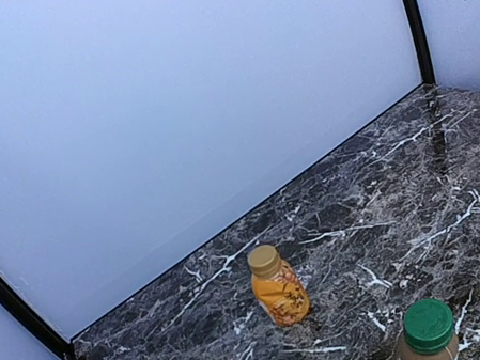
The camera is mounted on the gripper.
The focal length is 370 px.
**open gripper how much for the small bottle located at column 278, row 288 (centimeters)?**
Around 5.9 centimeters

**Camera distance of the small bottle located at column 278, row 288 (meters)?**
Around 0.456 meters

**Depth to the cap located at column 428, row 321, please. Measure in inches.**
Around 9.2 inches

